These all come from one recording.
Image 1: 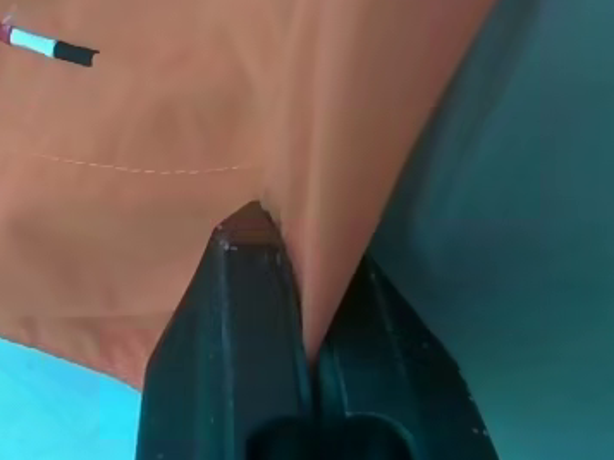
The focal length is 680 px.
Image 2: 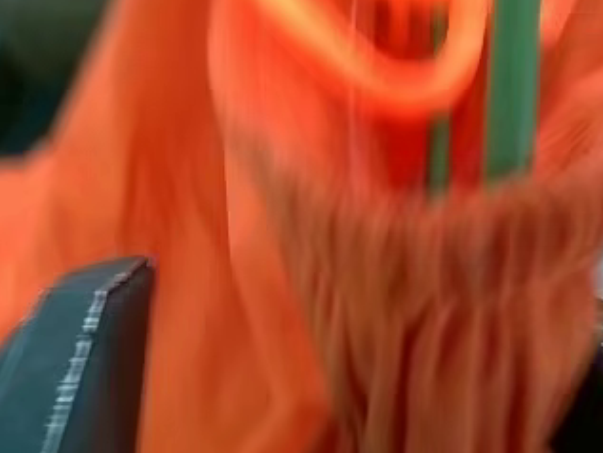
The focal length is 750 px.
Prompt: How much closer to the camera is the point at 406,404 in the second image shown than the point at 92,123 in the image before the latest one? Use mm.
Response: 34 millimeters.

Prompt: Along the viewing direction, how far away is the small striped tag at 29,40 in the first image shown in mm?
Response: Approx. 104 millimeters.

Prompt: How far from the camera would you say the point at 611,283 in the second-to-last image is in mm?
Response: Approx. 84 millimeters.

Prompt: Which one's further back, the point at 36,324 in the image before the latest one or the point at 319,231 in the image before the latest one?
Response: The point at 36,324 in the image before the latest one.

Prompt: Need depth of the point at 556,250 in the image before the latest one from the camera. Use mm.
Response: Approx. 85 millimeters.

